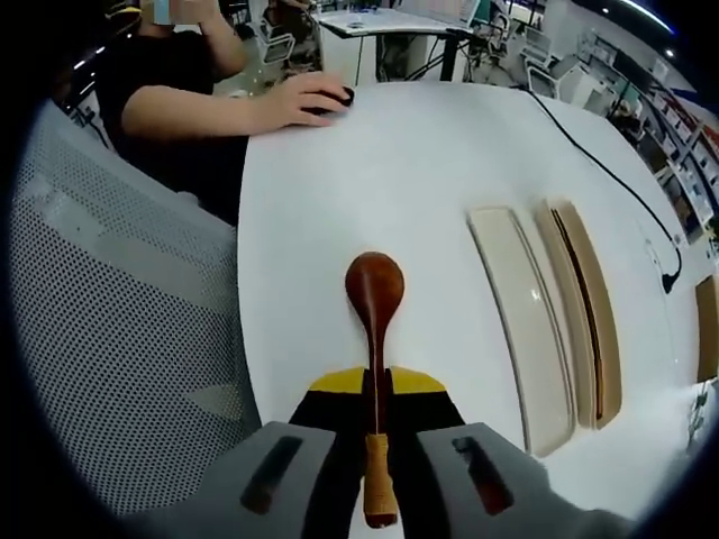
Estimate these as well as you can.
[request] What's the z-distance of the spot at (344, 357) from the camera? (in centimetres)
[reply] 15.8 cm or so.
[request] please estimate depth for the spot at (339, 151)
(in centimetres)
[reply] The spot at (339, 151) sits about 25.2 cm away.
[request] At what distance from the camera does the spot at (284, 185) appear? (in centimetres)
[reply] I'd say 23.1 cm.
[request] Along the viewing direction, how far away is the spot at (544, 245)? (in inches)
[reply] It's about 7.6 in away.
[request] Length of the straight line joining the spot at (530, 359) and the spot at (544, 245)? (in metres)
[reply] ~0.114 m
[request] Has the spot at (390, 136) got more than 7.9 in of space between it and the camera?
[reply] Yes
